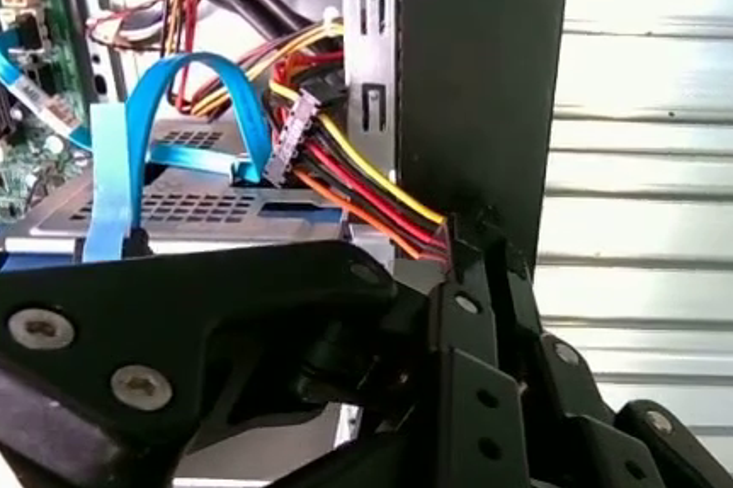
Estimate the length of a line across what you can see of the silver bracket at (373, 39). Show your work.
Real size ≈ 1.2 cm
Edges: (346, 39), (397, 39)
Size in the image = 397 − 346 = 51 px
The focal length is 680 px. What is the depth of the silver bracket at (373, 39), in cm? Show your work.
Distance from the camera = focal length × real size / size in the image = 680 × 1.2 / 51 = 16.0 cm
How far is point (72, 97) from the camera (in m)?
0.310
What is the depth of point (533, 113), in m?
0.157
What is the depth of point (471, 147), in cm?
16.1
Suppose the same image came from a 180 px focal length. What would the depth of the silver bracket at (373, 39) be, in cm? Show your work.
Distance from the camera = focal length × real size / size in the image = 180 × 1.2 / 51 = 4.2 cm
